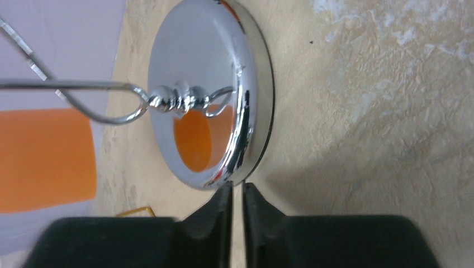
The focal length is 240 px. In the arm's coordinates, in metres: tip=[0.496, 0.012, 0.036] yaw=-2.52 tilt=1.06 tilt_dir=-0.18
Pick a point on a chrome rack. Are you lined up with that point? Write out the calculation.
Chrome rack: at (207, 84)
Going straight down, the gripper lands at: (259, 174)
Error right in the picture ~ -0.025 m
Error up in the picture ~ 0.058 m
Picture right, in the arm's axes = (cos(yaw), sin(yaw)) = (cos(-2.52), sin(-2.52)) = (-0.813, -0.582)
Picture up, in the arm's axes = (-sin(yaw), cos(yaw)) = (0.582, -0.813)
Move = error right * picture right + error up * picture up = -0.025 * (-0.813, -0.582) + 0.058 * (0.582, -0.813) = (0.054, -0.033) m
Target = tip + move = (0.496, 0.012) + (0.054, -0.033) = (0.550, -0.021) m
Length of the move = sqrt(0.054**2 + (-0.033)**2) = 0.063 m
Lined up (within 0.02 m)? 0.063 >= 0.02, so no
